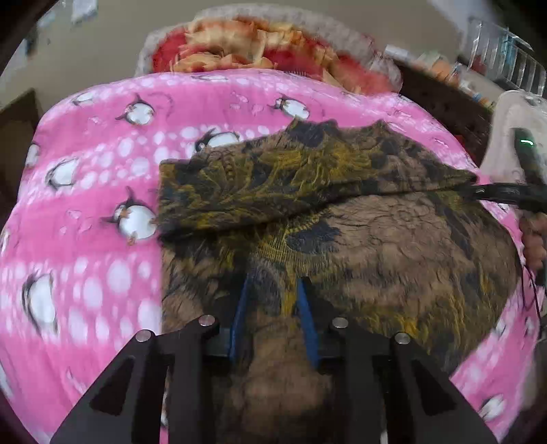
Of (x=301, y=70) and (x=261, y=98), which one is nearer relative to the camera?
(x=261, y=98)

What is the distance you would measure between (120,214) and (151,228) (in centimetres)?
3.3

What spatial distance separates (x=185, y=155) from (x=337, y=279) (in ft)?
0.572

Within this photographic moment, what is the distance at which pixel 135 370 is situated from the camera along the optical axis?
48mm

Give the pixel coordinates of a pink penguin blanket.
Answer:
(85,239)

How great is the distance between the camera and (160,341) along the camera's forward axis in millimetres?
67

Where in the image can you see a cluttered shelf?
(505, 57)

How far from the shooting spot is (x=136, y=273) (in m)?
0.112

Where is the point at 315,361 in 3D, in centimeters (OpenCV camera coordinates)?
(1.5, 4.8, 6.4)

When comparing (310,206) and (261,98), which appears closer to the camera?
(310,206)

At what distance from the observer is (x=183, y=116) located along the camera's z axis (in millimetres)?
195

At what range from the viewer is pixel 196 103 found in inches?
7.94

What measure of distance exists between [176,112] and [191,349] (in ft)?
0.765

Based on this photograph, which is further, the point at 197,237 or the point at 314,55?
the point at 314,55

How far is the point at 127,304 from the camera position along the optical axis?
98mm

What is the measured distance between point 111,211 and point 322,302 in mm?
166

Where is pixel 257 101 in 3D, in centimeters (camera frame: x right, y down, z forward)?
(-2.0, -16.1, 23.1)

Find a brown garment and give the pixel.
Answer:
(392, 246)

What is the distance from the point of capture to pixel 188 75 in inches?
8.34

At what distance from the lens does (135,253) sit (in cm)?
12.0
